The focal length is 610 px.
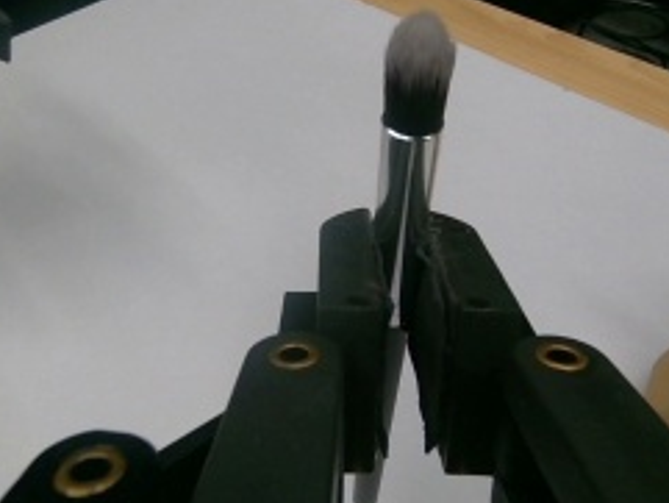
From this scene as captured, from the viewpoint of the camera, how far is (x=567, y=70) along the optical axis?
46.4 cm

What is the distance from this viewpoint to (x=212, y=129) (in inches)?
16.29

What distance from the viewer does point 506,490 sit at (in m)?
0.074

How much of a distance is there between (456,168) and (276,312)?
146mm

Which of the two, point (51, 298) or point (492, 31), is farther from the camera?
point (492, 31)

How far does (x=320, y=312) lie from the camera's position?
78 mm

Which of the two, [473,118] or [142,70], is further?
[142,70]

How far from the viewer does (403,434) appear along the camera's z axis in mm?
257

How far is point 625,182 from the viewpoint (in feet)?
1.141

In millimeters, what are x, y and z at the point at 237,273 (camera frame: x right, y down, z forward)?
(-52, 12, 325)

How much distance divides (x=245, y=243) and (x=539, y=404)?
0.286 m

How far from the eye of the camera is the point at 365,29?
0.490 meters

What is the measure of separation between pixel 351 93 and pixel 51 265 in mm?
228

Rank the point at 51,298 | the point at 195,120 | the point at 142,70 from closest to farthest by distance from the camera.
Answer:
the point at 51,298
the point at 195,120
the point at 142,70

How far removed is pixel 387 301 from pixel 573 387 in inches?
1.02

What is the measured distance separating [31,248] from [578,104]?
0.357 metres

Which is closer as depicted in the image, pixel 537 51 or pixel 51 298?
pixel 51 298

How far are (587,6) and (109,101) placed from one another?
5.616 feet

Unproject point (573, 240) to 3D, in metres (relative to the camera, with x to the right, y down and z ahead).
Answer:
(0.128, -0.006, 0.322)

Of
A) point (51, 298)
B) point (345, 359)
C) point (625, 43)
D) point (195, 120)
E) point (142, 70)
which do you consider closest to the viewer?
point (345, 359)

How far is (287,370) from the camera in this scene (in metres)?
0.069

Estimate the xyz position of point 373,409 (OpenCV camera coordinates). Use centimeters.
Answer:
(0.5, 2.1, 8.0)

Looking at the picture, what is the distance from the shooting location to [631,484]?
5.2 cm
